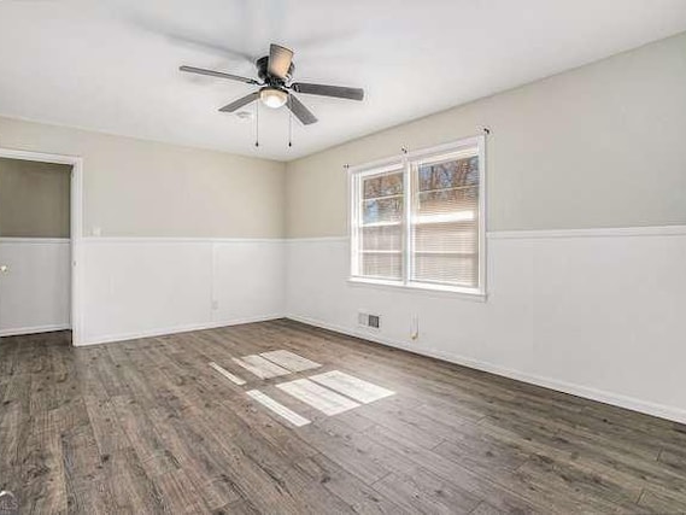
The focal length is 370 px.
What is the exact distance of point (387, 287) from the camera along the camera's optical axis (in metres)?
4.51

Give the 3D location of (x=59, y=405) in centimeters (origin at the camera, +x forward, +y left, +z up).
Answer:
(272, 212, -111)

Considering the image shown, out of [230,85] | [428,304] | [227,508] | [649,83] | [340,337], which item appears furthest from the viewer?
[340,337]

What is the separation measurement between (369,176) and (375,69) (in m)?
1.94

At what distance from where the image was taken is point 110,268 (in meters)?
4.57

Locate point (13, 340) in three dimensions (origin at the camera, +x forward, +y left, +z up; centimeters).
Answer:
(466, 424, -107)

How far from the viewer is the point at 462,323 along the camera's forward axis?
12.3 feet

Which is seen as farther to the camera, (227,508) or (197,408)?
(197,408)

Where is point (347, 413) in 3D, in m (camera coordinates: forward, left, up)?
(2.67, -0.03, -1.12)

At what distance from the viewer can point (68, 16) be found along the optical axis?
2.26 meters

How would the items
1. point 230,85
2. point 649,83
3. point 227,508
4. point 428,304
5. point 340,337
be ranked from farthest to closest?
point 340,337, point 428,304, point 230,85, point 649,83, point 227,508

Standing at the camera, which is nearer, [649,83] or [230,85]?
[649,83]

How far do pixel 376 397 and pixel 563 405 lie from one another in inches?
54.0

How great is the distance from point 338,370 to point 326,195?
108 inches

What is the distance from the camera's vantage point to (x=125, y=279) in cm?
468

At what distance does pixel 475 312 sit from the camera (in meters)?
3.64

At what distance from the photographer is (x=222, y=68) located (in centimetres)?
297

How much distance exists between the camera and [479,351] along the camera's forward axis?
362 centimetres

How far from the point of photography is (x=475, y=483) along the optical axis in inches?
74.6

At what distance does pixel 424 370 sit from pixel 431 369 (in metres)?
0.08

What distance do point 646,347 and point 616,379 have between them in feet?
1.04

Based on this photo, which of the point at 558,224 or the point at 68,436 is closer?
the point at 68,436

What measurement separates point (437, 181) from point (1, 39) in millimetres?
3771
